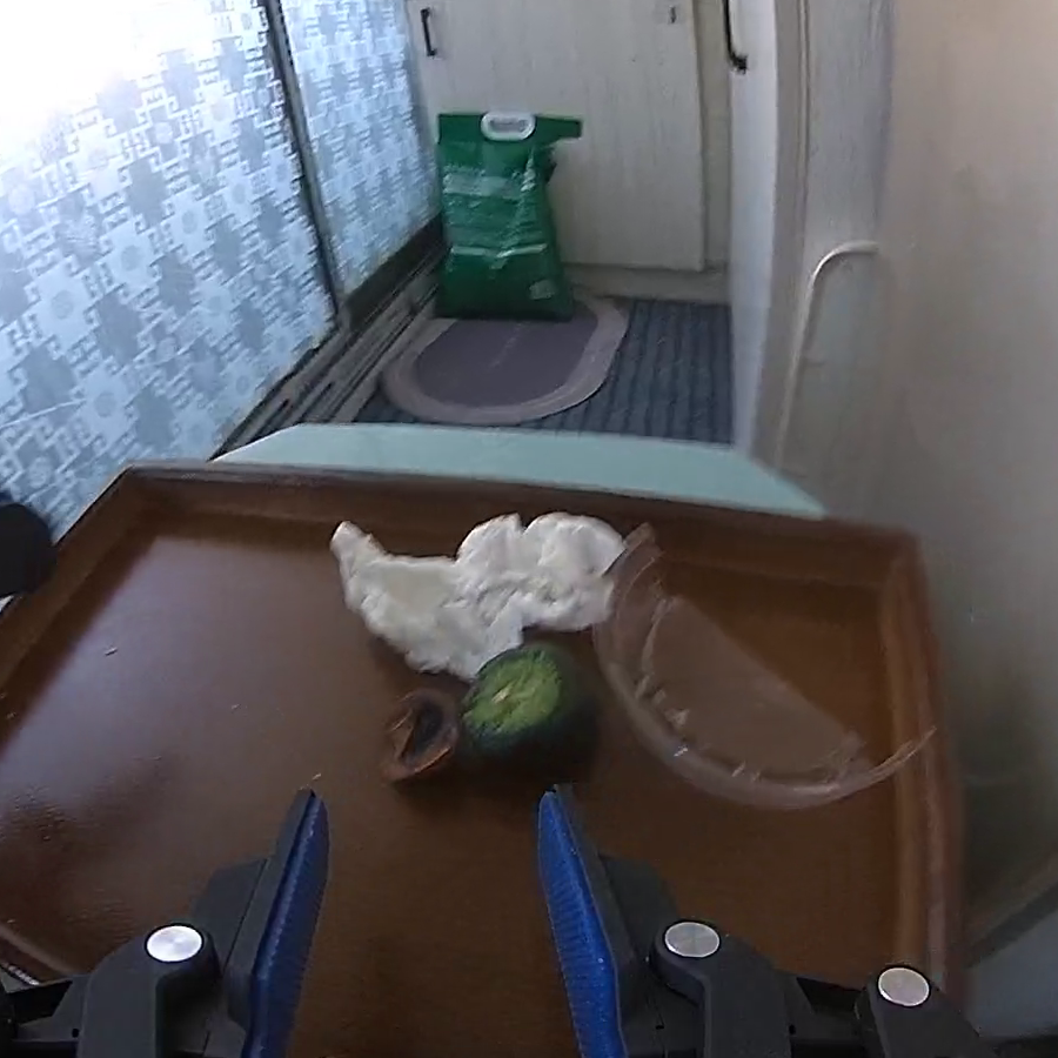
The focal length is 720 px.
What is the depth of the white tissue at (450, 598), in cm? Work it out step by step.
Physical size ≈ 6.7 cm
Endpoints: (348, 603), (610, 591)
Size in pixels = sqrt((610 - 348)^2 + (603 - 591)^2) = 262 px
Distance from the camera = focal length * physical size / size in pixels = 720 * 6.7 / 262 = 18.4 cm
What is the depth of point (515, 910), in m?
0.140
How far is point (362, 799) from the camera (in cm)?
16.4
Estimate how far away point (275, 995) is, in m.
0.076
